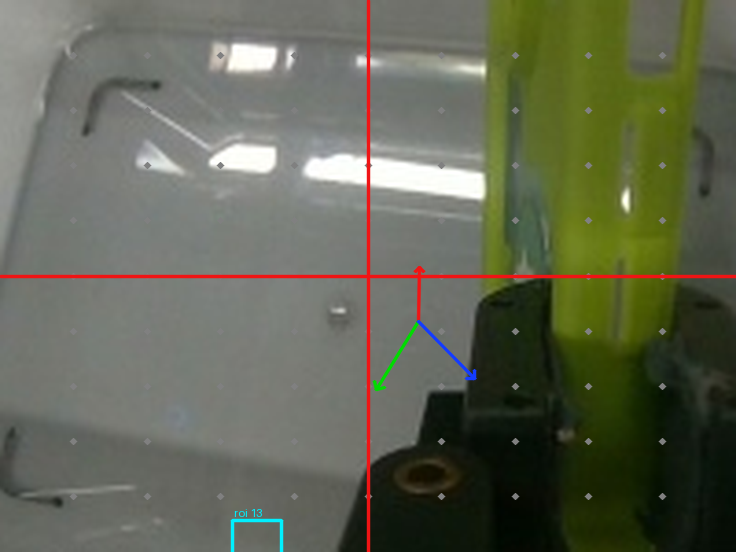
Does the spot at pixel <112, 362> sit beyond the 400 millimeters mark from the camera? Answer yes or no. no
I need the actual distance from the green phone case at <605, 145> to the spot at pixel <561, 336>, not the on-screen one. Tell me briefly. Close to 22 millimeters.
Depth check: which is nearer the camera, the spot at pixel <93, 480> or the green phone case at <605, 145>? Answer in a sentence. The nearer one is the green phone case at <605, 145>.
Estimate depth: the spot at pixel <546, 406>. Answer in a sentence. I'd estimate 76 millimeters.
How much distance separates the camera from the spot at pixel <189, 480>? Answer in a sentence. That's 231 millimeters.
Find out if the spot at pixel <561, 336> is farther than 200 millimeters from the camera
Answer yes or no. no
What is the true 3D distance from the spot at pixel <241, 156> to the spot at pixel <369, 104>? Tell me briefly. Straight line: 41 millimeters.
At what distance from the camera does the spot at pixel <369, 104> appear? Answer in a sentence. The spot at pixel <369, 104> sits about 236 millimeters away.
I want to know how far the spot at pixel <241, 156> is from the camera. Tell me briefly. 246 millimeters or so.
